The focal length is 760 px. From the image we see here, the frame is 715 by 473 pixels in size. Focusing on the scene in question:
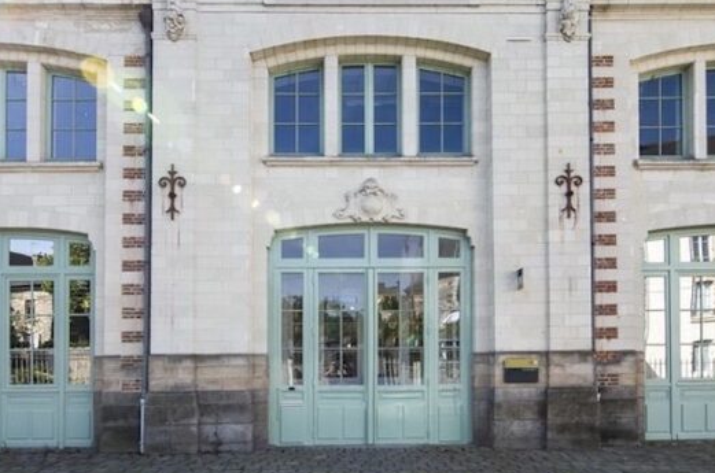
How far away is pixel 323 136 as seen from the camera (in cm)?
1102

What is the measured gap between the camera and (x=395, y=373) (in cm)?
1106

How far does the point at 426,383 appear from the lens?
1101cm

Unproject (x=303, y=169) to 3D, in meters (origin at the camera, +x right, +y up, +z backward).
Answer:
(-0.76, 0.98, -10.91)

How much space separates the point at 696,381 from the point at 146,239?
325 inches

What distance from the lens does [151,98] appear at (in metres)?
10.7

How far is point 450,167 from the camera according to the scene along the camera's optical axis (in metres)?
10.9

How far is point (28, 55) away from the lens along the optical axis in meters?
11.1

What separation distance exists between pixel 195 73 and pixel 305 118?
1.69 meters

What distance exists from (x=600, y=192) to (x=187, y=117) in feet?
19.6

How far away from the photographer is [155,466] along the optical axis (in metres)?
9.74

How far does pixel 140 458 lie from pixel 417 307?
423cm

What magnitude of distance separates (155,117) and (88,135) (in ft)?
4.54

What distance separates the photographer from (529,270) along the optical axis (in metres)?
10.7

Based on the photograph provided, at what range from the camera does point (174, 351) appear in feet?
34.6

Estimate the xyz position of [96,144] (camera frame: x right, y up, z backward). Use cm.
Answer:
(-380, 136, -1120)

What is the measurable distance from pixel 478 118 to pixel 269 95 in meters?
3.07

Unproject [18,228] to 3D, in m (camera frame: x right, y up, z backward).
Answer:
(-4.85, 0.14, -11.10)
